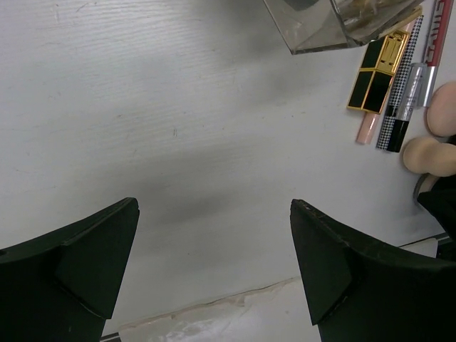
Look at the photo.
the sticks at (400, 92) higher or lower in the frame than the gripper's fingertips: Higher.
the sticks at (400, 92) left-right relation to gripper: Right.
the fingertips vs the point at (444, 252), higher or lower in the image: Higher.
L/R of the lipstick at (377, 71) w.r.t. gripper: Right.
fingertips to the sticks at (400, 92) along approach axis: 16.1 centimeters.
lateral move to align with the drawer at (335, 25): 5.4 centimeters to the right.
